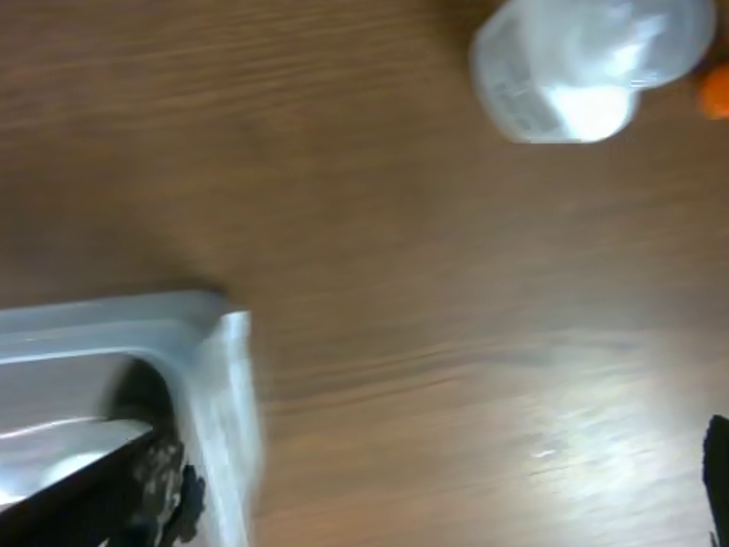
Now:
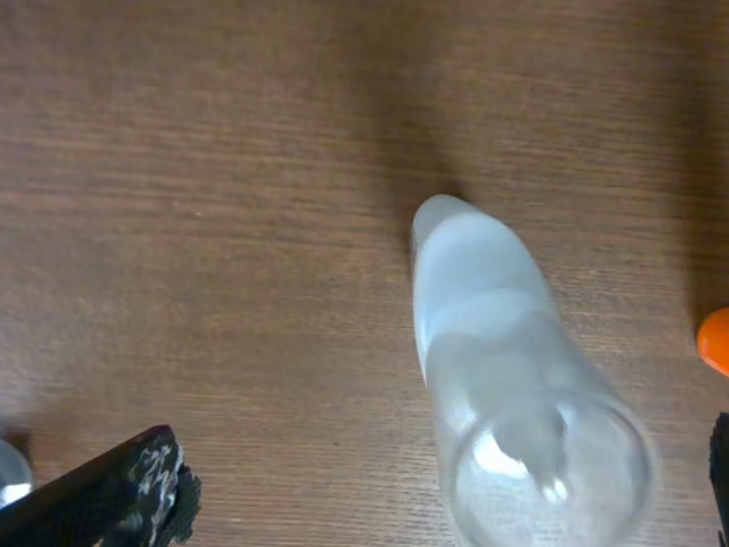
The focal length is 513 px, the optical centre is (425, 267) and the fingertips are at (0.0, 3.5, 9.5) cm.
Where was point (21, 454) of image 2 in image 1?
[220, 302]
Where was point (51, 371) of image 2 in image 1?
[228, 233]
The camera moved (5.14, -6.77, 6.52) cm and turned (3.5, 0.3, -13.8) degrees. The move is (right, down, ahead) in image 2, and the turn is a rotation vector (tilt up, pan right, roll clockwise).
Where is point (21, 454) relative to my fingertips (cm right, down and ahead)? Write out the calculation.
In image 1: (220, 302)
Lens distortion: small
With the camera's turn undone = (220, 302) rotated by (-3.5, -0.3, 13.8) degrees = (210, 283)
Disparity in x = 210 - 21 = 189 px
Pixels from centre = 210 - 425 = -215 px
Depth = (focal length · move right - pixels from centre · move ahead) / disparity = (513 · 5.14 - (-215) · 6.52) / 189 = (2636.82 - (-1401.8)) / 189 = 4038.62 / 189 = 21.4 cm
Right of the camera ≈ -17.1 cm
Down from the camera ≈ 7.9 cm
Offset = (right, down, depth) - fingertips = (-17.1, 7.9, 21.4) - (0.0, 3.5, 9.5) = (-17.1, 4.4, 11.9) cm
Between the fingers? no
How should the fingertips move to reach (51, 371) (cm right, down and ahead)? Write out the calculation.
In image 1: (228, 233)
Lens distortion: small
With the camera's turn undone = (228, 233) rotated by (-3.5, -0.3, 13.8) degrees = (236, 218)
Disparity in x = 236 - 51 = 185 px
Pixels from centre = 236 - 425 = -189 px
Depth = (focal length · move right - pixels from centre · move ahead) / disparity = (513 · 5.14 - (-189) · 6.52) / 185 = (2636.82 - (-1232.28)) / 185 = 3869.1 / 185 = 20.9 cm
Right of the camera ≈ -15.5 cm
Down from the camera ≈ 4.3 cm
Offset = (right, down, depth) - fingertips = (-15.5, 4.3, 20.9) - (0.0, 3.5, 9.5) = (-15.5, 0.8, 11.4) cm
Between the fingers? no
